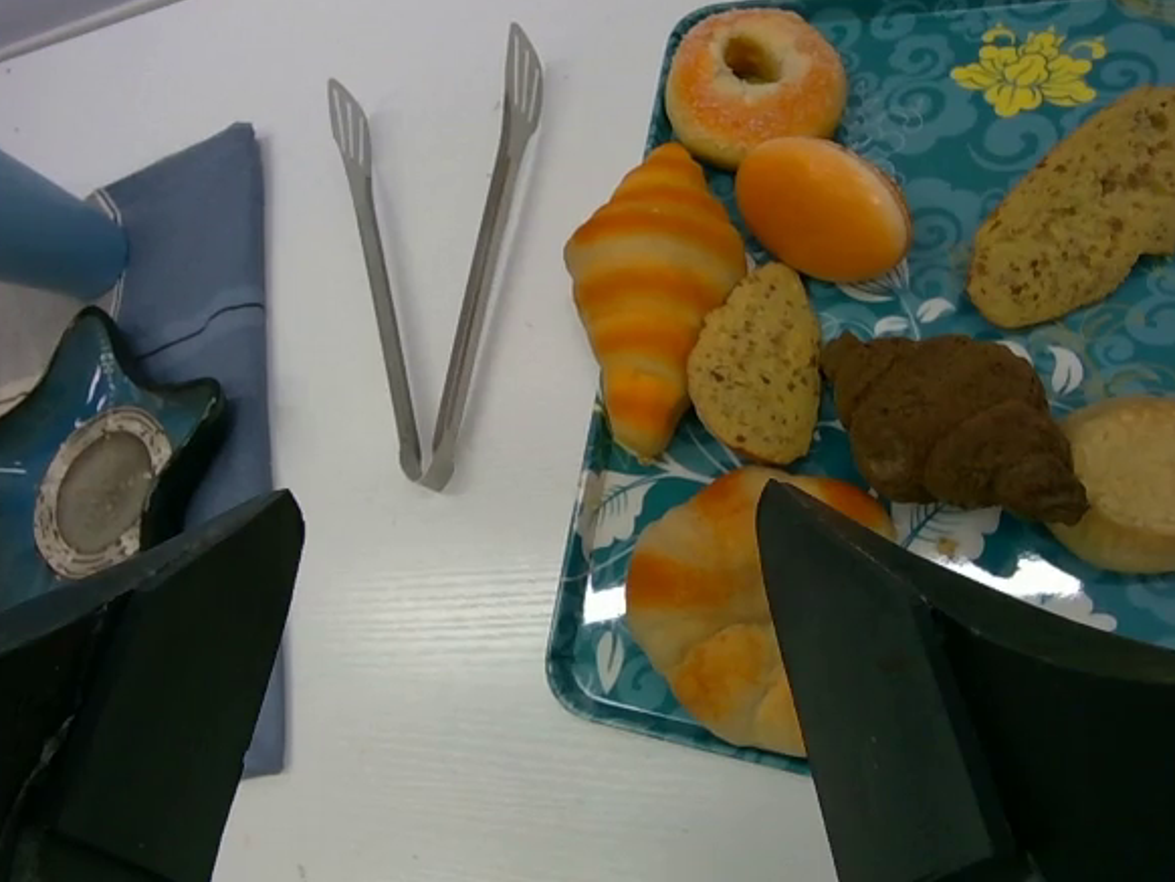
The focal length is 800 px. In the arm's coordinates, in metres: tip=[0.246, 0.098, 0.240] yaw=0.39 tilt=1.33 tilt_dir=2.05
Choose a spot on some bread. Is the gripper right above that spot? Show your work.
Bread: pixel (1109, 200)
Going straight down, the gripper lands at: (707, 635)
Error right in the picture ≈ 0.173 m
Error up in the picture ≈ 0.157 m
Picture right, in the arm's axes = (cos(yaw), sin(yaw)) = (cos(0.39), sin(0.39)) = (0.925, 0.380)
Picture up, in the arm's axes = (-sin(yaw), cos(yaw)) = (-0.380, 0.925)
Move = error right × picture right + error up × picture up = 0.173 × (0.925, 0.380) + 0.157 × (-0.380, 0.925) = (0.100, 0.211) m
New position = tip + move = (0.246, 0.098) + (0.100, 0.211) = (0.346, 0.309) m
Length of the move = √(0.100² + 0.211²) = 0.233 m
Lined up (within 0.02 m)? 0.233 ≥ 0.02, so no
